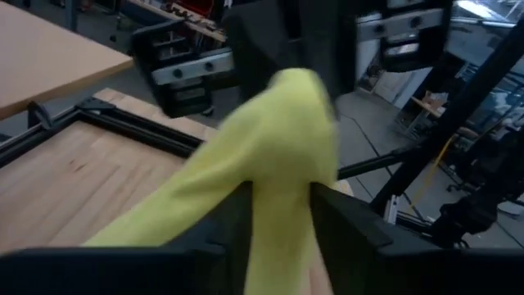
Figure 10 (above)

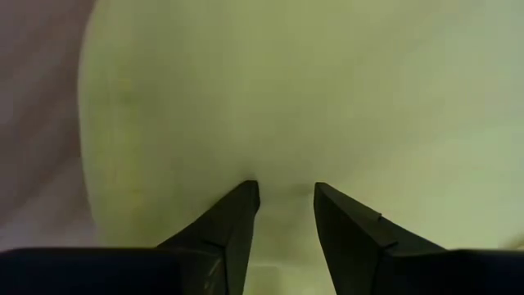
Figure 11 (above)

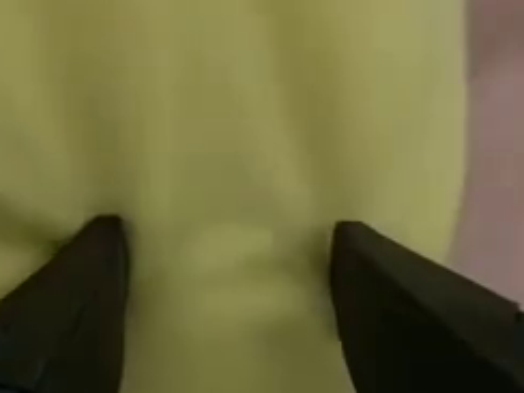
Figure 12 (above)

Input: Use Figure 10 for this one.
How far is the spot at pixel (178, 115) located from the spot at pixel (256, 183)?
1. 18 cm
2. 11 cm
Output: 2
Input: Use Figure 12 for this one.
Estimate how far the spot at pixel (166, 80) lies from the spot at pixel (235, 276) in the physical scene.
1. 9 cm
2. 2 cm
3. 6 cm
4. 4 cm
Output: 4
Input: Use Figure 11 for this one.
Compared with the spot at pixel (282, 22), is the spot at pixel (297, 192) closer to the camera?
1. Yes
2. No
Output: 2
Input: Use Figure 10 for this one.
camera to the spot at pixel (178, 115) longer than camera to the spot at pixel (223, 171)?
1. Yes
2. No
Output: 1
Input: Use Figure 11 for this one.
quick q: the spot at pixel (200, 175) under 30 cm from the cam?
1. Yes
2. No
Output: 1
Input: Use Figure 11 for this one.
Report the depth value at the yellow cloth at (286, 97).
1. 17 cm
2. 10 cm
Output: 2
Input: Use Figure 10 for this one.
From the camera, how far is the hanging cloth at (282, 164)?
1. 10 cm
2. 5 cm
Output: 1
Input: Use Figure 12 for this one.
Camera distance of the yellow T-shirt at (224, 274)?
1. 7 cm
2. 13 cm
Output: 2
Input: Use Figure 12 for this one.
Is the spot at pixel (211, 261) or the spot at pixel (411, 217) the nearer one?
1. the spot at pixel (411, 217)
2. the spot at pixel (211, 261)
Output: 2
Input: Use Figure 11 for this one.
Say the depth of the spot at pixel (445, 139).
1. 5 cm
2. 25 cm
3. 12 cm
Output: 3
